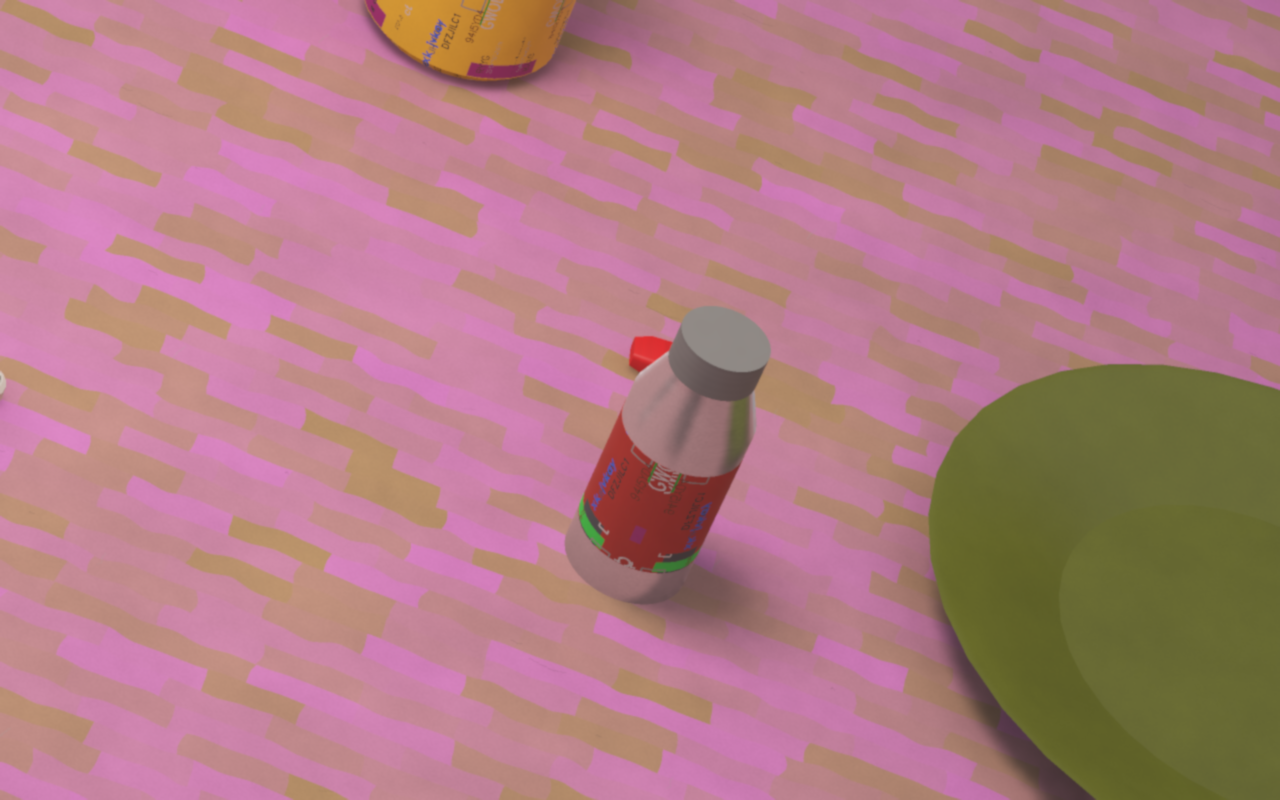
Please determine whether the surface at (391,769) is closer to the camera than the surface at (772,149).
Yes
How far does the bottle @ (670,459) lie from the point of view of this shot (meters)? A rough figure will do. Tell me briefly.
Roughly 1.4 metres.
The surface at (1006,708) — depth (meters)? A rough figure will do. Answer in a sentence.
The surface at (1006,708) sits about 1.5 metres away.
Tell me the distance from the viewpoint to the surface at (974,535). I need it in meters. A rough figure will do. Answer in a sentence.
I'd estimate 1.5 metres.
